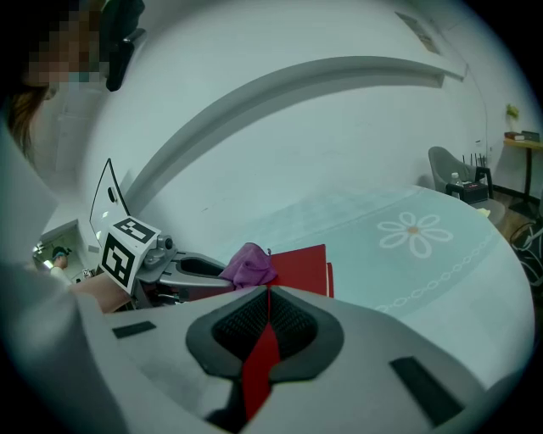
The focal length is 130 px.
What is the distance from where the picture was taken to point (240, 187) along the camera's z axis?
78.6 cm

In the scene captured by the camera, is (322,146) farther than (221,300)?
Yes

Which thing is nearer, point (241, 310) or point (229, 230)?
point (241, 310)

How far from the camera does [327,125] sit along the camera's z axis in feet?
2.030

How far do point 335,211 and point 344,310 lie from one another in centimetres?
41.8

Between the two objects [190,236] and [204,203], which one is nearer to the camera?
[204,203]

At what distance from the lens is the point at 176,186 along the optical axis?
31.88 inches

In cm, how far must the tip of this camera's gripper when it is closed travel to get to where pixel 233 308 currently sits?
4.2

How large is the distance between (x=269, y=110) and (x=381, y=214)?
2.533 feet

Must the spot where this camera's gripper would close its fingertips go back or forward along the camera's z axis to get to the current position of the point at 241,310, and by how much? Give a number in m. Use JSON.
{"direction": "back", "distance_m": 0.038}

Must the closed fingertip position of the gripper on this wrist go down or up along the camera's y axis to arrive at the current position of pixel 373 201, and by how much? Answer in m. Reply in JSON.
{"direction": "up", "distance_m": 0.114}

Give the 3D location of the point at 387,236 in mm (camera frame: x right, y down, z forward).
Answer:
(233, 33, 206)

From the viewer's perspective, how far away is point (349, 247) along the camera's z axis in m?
0.238

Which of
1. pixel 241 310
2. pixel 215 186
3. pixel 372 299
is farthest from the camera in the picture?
pixel 215 186

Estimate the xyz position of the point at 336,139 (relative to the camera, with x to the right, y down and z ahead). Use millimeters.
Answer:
(384, -479, 641)

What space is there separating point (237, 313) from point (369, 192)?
559 mm

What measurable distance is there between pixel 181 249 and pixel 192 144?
0.875 meters

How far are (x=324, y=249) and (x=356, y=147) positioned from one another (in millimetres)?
789

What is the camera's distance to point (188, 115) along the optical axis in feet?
1.696

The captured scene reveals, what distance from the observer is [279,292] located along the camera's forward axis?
3.68 inches

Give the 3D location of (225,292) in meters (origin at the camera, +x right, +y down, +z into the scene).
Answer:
(-0.062, 0.097, 0.154)

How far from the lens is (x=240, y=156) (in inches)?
28.33

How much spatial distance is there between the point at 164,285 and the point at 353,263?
0.291m

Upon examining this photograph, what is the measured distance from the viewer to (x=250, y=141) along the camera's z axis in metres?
0.687

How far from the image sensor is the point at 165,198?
33.51 inches

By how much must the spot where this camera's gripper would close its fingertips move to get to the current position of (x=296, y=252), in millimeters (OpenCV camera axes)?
(54, 8, 128)

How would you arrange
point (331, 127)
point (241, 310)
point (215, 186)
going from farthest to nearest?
point (215, 186)
point (331, 127)
point (241, 310)
